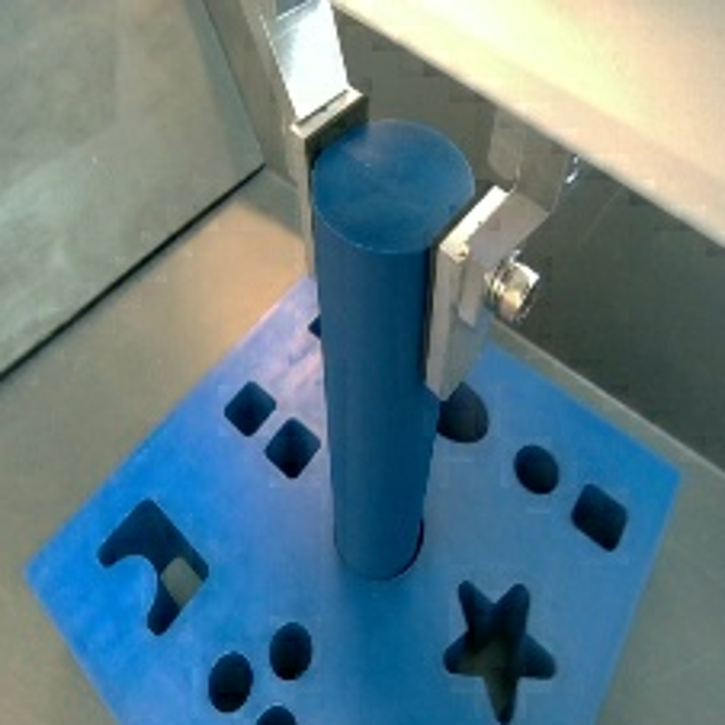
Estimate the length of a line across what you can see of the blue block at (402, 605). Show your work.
Actual size ≈ 24.1 cm
Opposite edges: (94, 494), (606, 679)
Size in pixels = √((606 - 94)² + (679 - 494)²) = 544 px
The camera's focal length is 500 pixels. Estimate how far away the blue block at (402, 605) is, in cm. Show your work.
Distance from the camera = focal length · actual size / size in pixels = 500 · 24.1 / 544 = 22.2 cm
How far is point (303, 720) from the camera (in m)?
0.20
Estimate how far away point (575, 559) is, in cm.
22.5
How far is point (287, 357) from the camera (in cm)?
28.7
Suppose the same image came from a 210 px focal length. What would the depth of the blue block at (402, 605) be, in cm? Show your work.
Distance from the camera = focal length · actual size / size in pixels = 210 · 24.1 / 544 = 9.3 cm
